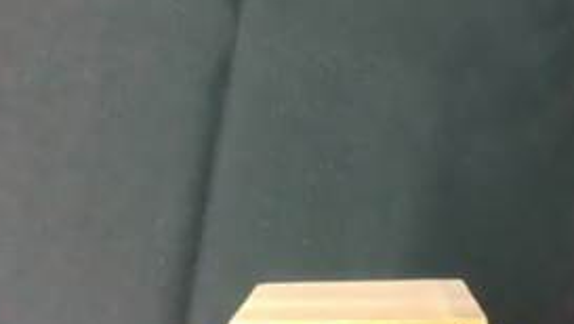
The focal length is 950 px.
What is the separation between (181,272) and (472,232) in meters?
0.101

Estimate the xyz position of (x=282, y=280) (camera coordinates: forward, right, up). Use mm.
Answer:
(334, -1, -41)

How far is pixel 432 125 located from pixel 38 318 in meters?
0.151

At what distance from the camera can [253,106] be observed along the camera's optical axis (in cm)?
33.0

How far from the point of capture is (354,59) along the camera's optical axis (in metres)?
0.325

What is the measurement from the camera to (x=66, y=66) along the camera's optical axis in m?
0.337

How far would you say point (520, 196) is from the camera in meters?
0.322

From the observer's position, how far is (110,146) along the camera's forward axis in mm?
337

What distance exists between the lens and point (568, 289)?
322 millimetres

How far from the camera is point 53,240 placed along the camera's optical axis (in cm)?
34.2

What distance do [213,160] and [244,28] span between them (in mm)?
47

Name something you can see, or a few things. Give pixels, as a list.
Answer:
- block (358, 310)

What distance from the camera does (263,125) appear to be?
33.0cm

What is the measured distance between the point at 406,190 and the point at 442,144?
20 millimetres

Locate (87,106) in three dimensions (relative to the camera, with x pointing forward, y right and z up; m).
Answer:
(0.337, -0.069, 0.020)
